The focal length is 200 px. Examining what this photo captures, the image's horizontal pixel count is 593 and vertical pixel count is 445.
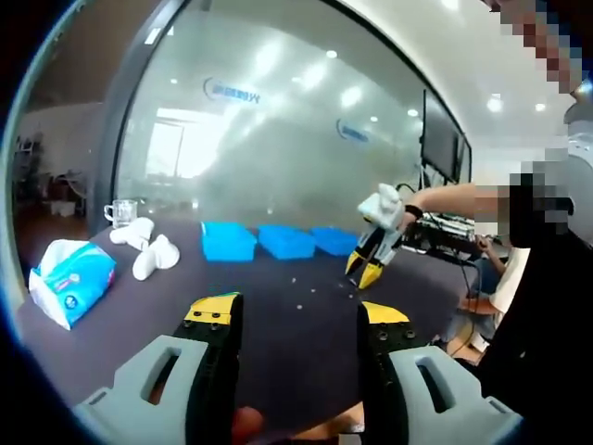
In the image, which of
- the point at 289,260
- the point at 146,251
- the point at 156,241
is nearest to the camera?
the point at 146,251

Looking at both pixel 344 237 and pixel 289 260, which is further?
pixel 344 237

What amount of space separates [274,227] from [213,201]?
0.898 ft

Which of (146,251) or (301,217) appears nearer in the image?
(146,251)

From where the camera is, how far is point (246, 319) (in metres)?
0.222

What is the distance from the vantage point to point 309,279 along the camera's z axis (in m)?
0.383

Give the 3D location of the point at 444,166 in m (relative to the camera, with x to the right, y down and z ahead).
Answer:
(0.816, -0.283, 0.888)

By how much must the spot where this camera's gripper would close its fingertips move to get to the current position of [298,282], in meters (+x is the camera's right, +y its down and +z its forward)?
(-0.004, 0.077, 0.238)

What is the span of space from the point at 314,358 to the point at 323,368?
0.058 feet

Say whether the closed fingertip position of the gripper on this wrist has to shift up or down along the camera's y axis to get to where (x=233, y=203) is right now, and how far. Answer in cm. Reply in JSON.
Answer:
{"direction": "up", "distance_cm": 9.8}

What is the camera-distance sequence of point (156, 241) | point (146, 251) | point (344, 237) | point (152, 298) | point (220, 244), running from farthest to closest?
point (344, 237)
point (220, 244)
point (156, 241)
point (146, 251)
point (152, 298)

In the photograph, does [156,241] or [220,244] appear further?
[220,244]

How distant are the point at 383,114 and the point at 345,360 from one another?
1.299 m

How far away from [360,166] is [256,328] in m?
1.001

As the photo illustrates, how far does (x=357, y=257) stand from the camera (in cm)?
41.9

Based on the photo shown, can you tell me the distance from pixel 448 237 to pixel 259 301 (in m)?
0.851

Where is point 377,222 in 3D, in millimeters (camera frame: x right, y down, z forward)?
(143, 13, 354)

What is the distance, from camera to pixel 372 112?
3.342 feet

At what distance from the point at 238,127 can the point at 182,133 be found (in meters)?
0.221

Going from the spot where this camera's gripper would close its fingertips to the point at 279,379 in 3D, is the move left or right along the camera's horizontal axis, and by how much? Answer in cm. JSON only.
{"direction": "left", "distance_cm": 1.9}

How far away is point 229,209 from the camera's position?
2.373 ft

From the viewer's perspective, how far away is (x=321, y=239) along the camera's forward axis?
0.634 metres

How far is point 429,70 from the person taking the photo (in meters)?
1.222

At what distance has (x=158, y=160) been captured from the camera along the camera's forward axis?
0.548 m

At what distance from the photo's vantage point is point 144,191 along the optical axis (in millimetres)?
537

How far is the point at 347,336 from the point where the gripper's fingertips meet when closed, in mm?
150

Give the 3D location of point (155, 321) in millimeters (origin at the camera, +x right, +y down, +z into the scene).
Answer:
(-174, 125, 159)
